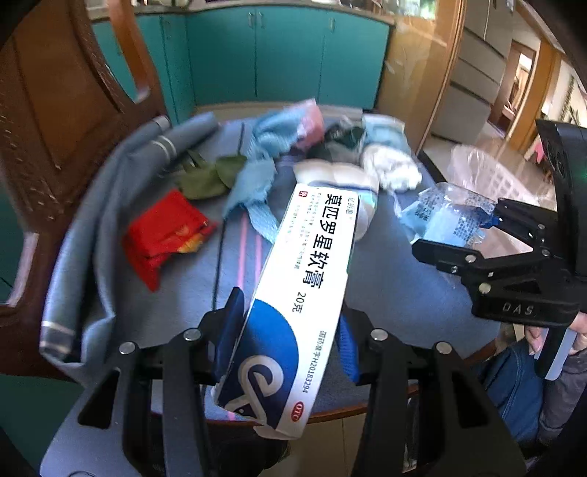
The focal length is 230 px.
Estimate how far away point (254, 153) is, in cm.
21.1
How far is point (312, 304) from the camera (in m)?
0.097
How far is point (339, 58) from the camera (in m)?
1.094
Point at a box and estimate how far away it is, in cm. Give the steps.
Pixel: (298, 278)
Edges: (253, 294), (337, 324)
Apparent span = √((337 − 253)² + (324 − 294)²) = 89 px
True span ≈ 4.1 cm
Depth = focal length × true span ÷ apparent span = 230 × 4.1 ÷ 89 = 10.6 cm
